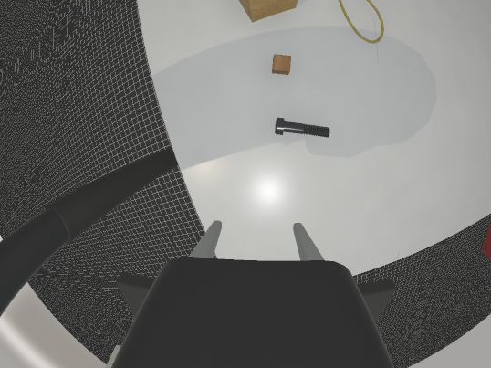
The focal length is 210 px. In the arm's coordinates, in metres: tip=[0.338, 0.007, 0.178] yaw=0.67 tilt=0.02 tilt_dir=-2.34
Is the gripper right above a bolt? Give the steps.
Bolt: at (299, 128)
Where the gripper would land: (261, 170)
Error right in the image ≈ 0.039 m
Error up in the image ≈ 0.051 m
Image right, in the arm's axes = (cos(yaw), sin(yaw)) = (cos(0.67), sin(0.67)) = (0.784, 0.621)
Image up, in the arm's axes = (-sin(yaw), cos(yaw)) = (-0.621, 0.784)
Move = error right × image right + error up × image up = 0.039 × (0.784, 0.621) + 0.051 × (-0.621, 0.784) = (-0.001, 0.064) m
New position = tip + move = (0.338, 0.007) + (-0.001, 0.064) = (0.337, 0.071) m
Length of the move = √((-0.001)² + 0.064²) = 0.064 m
Lined up (within 0.02 m)? 0.064 ≥ 0.02, so no
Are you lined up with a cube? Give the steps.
Cube: at (281, 64)
Where the gripper would land: (261, 170)
Error right in the image ≈ 0.017 m
Error up in the image ≈ 0.118 m
Image right, in the arm's axes = (cos(yaw), sin(yaw)) = (cos(0.67), sin(0.67)) = (0.784, 0.621)
Image up, in the arm's axes = (-sin(yaw), cos(yaw)) = (-0.621, 0.784)
Move = error right × image right + error up × image up = 0.017 × (0.784, 0.621) + 0.118 × (-0.621, 0.784) = (-0.060, 0.103) m
New position = tip + move = (0.338, 0.007) + (-0.060, 0.103) = (0.278, 0.110) m
Length of the move = √((-0.060)² + 0.103²) = 0.119 m
Lined up (within 0.02 m)? 0.119 ≥ 0.02, so no
